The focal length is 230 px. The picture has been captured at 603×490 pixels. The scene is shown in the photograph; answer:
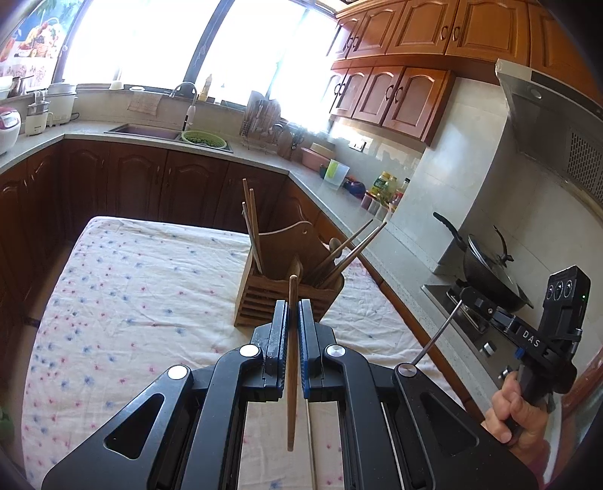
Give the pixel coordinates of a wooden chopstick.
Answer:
(292,368)

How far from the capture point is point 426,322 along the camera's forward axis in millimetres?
506

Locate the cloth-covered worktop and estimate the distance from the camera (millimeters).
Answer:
[143, 271], 375 millimeters

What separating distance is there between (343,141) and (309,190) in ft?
3.302

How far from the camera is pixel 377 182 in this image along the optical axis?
4.403 ft

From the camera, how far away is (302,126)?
5.109 feet

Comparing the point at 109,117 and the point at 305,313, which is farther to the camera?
the point at 109,117

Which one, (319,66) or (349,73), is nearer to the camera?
(349,73)

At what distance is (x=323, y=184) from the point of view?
136.5 centimetres

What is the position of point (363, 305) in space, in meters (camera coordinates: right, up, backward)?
(0.184, -0.144, -0.552)

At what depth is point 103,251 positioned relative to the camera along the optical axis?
361 mm

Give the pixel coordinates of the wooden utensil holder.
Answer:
(286, 286)

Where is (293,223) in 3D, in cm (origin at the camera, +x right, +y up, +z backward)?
(1.7, 12.5, -122.2)

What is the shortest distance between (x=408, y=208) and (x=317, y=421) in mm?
956

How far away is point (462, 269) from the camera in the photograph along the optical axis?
2.758 ft

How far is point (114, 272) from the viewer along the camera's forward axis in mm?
337

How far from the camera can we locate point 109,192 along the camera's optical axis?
1016 mm

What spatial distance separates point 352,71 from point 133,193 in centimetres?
165.5

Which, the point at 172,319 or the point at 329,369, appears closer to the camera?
the point at 329,369

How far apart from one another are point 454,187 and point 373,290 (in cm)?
56.7
